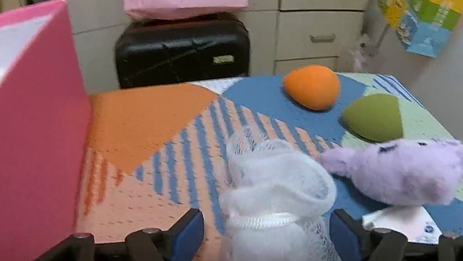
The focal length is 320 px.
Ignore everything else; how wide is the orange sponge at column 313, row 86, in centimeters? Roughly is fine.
~5 cm
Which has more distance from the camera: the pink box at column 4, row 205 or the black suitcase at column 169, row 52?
the black suitcase
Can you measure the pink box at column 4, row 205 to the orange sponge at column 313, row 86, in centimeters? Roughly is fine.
~24 cm
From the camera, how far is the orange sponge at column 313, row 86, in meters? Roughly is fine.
~0.27 m
